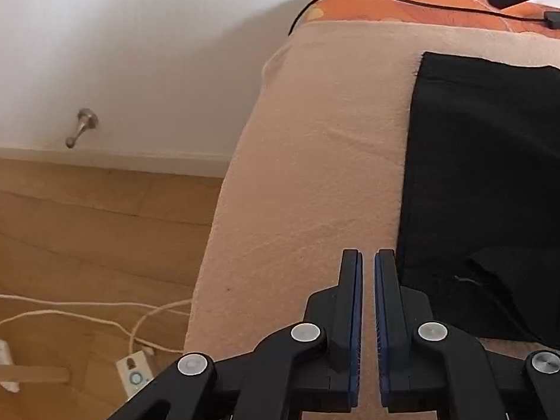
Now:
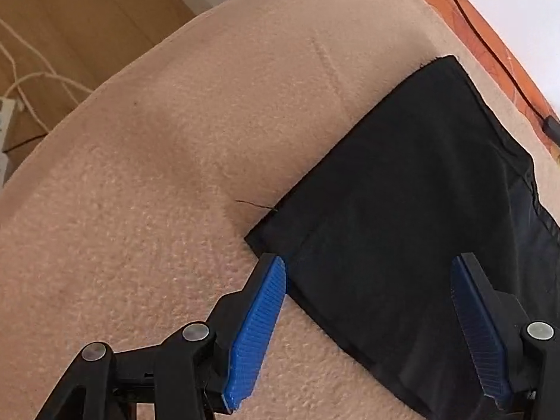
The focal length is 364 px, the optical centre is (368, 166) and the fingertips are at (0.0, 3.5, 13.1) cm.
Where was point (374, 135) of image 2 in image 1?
[425, 157]
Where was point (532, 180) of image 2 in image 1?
out of view
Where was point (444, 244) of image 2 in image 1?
[549, 196]
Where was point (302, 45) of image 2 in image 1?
[318, 142]
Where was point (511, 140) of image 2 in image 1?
[528, 69]
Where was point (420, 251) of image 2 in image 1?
[537, 223]
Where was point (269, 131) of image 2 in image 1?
[345, 232]
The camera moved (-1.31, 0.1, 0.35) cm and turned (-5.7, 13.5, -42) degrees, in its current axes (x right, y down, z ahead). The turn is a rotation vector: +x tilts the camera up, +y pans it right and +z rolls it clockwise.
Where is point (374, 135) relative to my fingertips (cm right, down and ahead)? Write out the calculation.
In image 1: (425, 157)
Lens distortion: small
Corrected for the turn = (425, 157) rotated by (5.7, -13.5, 42) degrees = (350, 134)
Shift in x = 350 - 374 = -24 px
Pixels from centre = 350 - 368 = -18 px
Depth = (focal length × move right - pixels from centre × move ahead) / shift = (364 × (-1.31) - (-18) × 0.35) / (-24) = (-476.84 - (-6.3)) / (-24) = -470.54 / (-24) = 19.6 cm
Right of the camera = (x - centre x) × depth / focal length = (374 - 368) × 19.6 / 364 = 0.3 cm
Down from the camera = (y - centre y) × depth / focal length = (135 - 166) × 19.6 / 364 = -1.7 cm
From the fingertips = (right, down, depth) - fingertips = (0.3, -1.7, 19.6) - (0.0, 3.5, 13.1) = (0.3, -5.2, 6.5) cm
Is that point where the fingertips would close? no
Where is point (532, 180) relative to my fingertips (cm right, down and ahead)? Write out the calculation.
In image 1: out of view, so can't triangulate
Estimated depth ≈ 26.4 cm
Right of the camera ≈ 12.9 cm
Down from the camera ≈ 1.1 cm
From the fingertips = (right, down, depth) - fingertips = (12.9, 1.1, 26.4) - (0.0, 3.5, 13.1) = (12.9, -2.4, 13.3) cm
Is that point where the fingertips would close? no
